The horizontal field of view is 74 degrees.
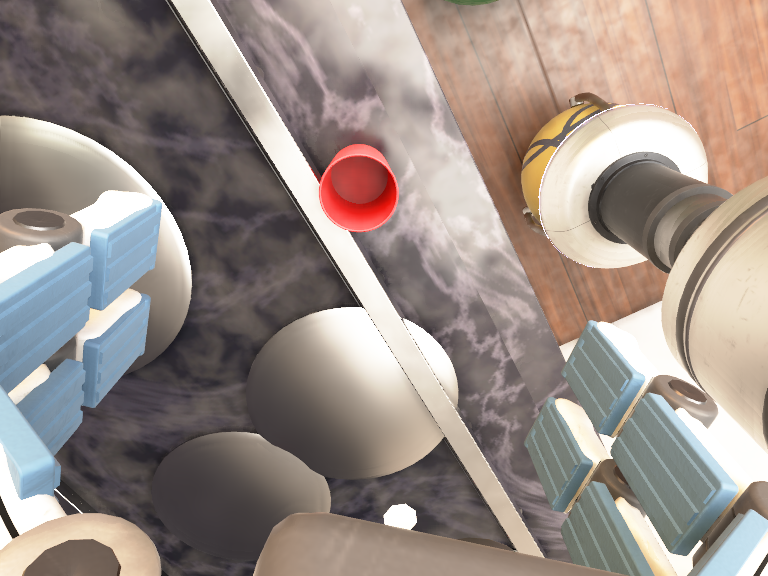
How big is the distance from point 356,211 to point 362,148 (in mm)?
64

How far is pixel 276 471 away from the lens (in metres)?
0.661

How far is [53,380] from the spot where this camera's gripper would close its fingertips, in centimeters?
7.6

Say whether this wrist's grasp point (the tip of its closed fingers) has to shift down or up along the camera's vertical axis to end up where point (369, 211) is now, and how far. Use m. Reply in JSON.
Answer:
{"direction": "up", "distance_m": 0.090}

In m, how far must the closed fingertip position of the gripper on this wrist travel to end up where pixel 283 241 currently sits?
0.406

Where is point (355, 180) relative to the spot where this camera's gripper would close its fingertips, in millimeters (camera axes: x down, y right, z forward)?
(-124, -23, 379)

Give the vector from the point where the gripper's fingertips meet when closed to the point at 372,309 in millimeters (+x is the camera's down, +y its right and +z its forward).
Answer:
(10, -7, 408)

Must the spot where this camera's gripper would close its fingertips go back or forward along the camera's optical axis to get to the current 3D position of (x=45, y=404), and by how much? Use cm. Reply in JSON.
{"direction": "back", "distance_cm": 4.9}

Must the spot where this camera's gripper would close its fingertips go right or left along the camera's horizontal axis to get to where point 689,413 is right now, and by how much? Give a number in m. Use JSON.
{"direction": "right", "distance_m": 0.074}

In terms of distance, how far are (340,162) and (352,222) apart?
0.072m

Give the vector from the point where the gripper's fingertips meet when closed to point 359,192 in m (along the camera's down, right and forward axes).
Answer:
(-0.113, -0.020, 0.384)

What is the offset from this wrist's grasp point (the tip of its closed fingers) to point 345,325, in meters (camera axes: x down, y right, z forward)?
(0.028, -0.037, 0.423)

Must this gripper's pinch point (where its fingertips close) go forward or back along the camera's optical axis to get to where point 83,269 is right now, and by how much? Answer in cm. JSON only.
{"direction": "back", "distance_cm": 5.0}

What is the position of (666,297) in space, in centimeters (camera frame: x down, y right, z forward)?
(1.3, 37.3, 67.6)

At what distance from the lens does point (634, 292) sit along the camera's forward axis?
162.4 cm

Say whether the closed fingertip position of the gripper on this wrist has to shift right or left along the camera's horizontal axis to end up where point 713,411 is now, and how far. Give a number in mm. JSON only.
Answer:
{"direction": "right", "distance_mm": 80}

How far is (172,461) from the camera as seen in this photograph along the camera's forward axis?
64.8 cm

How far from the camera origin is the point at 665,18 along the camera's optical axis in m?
1.292

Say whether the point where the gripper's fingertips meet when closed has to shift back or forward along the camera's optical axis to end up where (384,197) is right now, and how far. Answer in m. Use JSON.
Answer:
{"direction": "forward", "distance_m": 0.368}

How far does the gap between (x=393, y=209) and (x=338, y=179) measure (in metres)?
0.090
